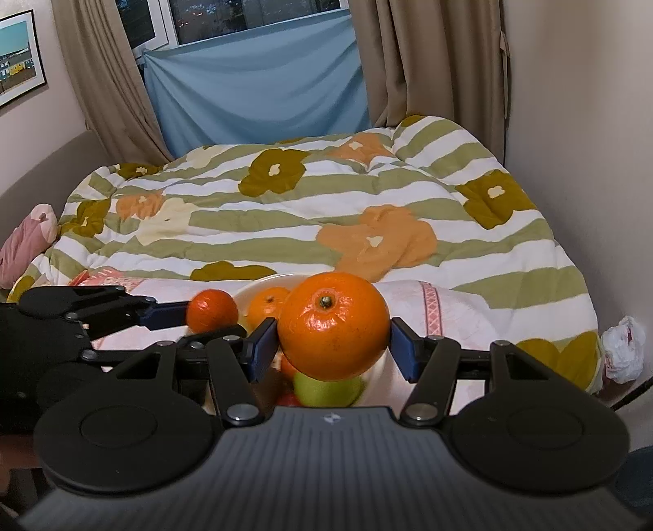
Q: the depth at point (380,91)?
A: I'd estimate 1113 millimeters.
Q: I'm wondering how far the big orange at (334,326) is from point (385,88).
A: Estimated: 1204 millimeters.
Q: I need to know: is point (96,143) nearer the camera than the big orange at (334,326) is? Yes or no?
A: no
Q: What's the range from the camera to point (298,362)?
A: 127 millimeters, roughly.
